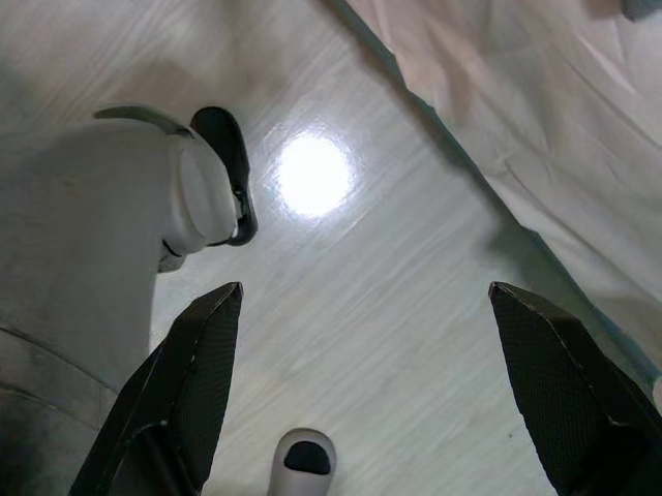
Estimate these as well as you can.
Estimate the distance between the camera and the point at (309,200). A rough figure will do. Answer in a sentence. It's about 0.61 meters away.
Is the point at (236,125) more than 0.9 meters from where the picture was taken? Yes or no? no
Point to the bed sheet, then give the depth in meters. (537,114), 0.28 meters
